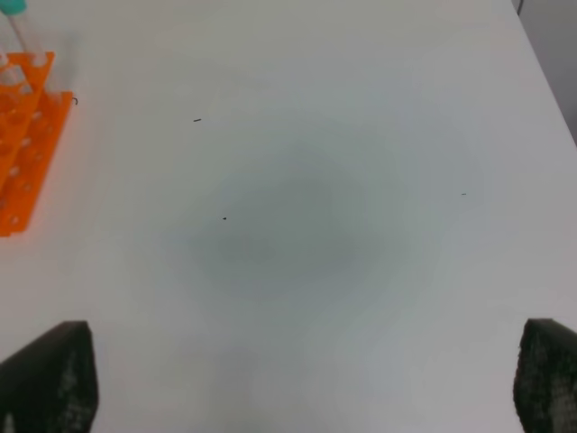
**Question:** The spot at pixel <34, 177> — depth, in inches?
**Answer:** 18.6 inches

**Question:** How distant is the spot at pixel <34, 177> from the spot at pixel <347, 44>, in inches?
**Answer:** 13.3 inches

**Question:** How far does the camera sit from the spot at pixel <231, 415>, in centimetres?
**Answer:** 35.6 centimetres

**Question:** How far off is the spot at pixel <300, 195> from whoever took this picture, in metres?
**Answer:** 0.466 metres

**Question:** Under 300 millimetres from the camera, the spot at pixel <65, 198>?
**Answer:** no

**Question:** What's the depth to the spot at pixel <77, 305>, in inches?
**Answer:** 16.1 inches

